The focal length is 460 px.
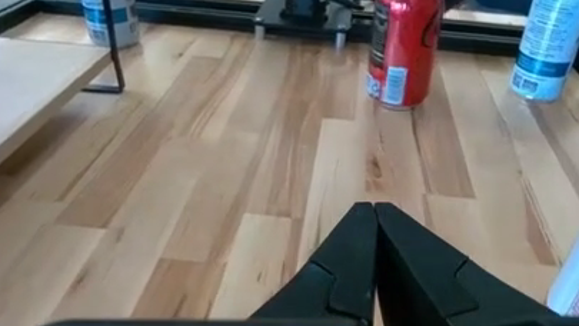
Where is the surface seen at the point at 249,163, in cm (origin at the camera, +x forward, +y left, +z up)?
(39.3, 3.2, 0.0)

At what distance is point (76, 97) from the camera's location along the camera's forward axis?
47.6cm

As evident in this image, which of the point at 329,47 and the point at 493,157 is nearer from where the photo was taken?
the point at 493,157

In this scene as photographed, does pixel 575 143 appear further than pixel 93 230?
Yes

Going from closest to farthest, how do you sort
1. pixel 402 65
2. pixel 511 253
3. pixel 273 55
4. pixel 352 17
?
pixel 511 253
pixel 402 65
pixel 273 55
pixel 352 17

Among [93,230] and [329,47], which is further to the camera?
[329,47]

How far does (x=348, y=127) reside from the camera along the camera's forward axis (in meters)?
0.443

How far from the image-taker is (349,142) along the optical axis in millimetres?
422

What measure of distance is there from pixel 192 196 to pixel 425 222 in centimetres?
17.6

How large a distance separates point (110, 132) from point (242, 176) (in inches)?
5.34

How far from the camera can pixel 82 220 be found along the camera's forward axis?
1.108ft

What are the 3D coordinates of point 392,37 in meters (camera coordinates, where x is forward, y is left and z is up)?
(0.423, -0.097, 0.117)

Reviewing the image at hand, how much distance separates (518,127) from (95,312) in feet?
1.316

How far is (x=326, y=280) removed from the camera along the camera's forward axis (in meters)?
0.068

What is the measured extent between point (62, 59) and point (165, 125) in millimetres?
109

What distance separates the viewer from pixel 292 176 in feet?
1.252

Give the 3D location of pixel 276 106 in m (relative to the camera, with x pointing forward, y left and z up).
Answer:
(0.473, 0.012, 0.058)

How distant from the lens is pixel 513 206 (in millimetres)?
352

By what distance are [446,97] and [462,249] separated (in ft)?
0.752

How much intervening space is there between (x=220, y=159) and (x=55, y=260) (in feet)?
0.469

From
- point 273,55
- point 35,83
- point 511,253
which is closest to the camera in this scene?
point 511,253

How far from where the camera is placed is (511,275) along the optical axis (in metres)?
0.298

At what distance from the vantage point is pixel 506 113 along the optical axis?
47.0 cm
